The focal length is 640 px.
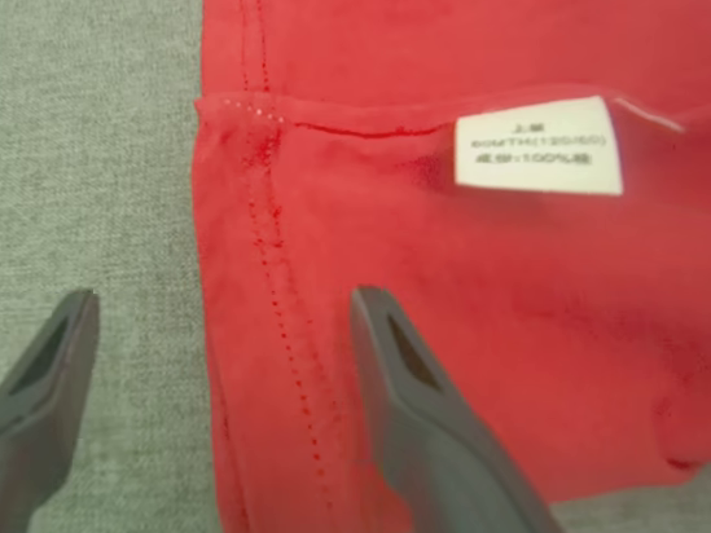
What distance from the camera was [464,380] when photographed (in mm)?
122

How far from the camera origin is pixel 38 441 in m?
0.074

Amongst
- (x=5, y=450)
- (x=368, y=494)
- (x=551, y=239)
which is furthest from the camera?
(x=551, y=239)

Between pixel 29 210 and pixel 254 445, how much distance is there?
0.077 meters

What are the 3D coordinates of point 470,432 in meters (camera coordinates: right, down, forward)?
(0.014, 0.020, 0.081)

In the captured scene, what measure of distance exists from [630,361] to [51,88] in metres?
0.147

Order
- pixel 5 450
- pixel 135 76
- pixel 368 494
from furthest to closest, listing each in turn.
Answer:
pixel 135 76 → pixel 368 494 → pixel 5 450

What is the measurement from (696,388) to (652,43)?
0.305ft

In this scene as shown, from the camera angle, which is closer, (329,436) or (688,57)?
(329,436)

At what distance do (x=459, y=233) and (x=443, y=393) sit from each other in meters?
0.054

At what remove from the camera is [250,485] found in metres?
0.108

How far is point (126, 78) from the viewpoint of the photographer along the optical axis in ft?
0.517

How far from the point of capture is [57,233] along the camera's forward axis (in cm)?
13.3

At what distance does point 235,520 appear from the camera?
10.8cm

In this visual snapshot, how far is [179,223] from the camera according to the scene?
13.6 centimetres

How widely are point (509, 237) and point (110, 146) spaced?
9.2 cm

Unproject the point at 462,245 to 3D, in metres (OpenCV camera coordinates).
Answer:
(0.021, -0.004, 0.134)

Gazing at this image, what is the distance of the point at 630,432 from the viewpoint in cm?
12.2

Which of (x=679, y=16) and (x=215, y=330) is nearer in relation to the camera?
(x=215, y=330)

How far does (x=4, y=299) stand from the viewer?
12.4cm

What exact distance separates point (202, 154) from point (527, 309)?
0.076 metres

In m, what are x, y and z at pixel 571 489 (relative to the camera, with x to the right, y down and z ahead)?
(0.037, 0.039, 0.118)
